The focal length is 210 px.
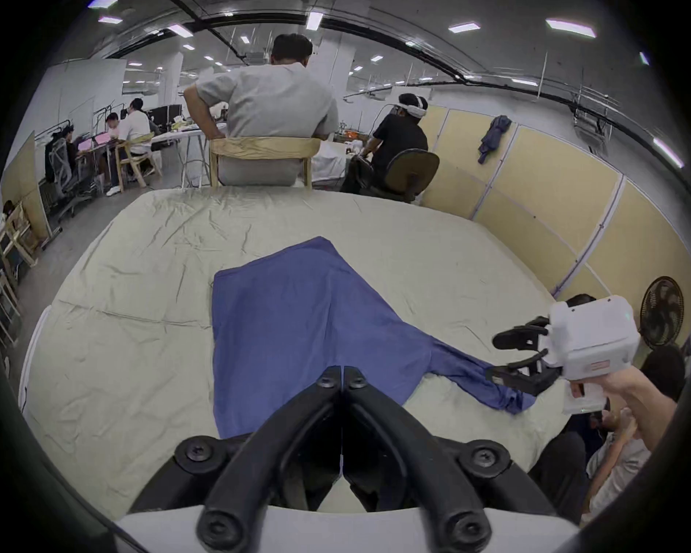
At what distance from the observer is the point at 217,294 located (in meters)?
0.365

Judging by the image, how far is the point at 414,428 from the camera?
2.41 inches

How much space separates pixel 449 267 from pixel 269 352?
59.5 centimetres

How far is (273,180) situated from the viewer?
32.82 inches

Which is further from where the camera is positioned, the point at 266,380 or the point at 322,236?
the point at 322,236

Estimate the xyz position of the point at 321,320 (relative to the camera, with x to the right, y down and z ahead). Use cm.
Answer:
(-4.5, 8.3, 38.7)

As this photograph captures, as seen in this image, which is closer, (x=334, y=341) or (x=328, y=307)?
(x=334, y=341)

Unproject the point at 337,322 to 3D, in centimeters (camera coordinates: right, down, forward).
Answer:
(-1.5, 8.8, 39.0)

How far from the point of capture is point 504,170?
1.239 meters

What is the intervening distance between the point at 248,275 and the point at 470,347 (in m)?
0.526

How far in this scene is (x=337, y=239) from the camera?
2.001ft

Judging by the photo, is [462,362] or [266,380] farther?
[462,362]

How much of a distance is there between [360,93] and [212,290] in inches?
292.77

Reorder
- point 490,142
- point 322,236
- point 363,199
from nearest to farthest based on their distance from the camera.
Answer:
point 322,236
point 363,199
point 490,142

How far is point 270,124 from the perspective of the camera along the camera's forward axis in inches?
24.64

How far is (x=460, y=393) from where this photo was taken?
32.1cm

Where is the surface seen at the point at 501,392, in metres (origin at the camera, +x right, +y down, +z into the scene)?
(0.333, 0.249, 0.317)

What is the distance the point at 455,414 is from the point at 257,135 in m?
1.019

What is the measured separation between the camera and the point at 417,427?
6.2 cm

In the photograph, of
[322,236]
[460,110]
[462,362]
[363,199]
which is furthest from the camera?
[460,110]

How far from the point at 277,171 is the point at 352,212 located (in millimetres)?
389

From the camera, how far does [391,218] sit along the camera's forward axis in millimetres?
828

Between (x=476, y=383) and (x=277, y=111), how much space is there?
1032mm
